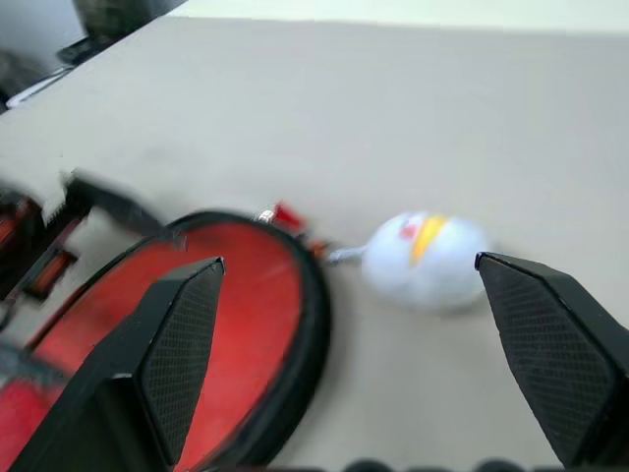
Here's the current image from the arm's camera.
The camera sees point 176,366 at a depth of 7 cm.
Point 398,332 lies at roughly 19 cm from the camera.
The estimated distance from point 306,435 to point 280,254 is 10 cm.
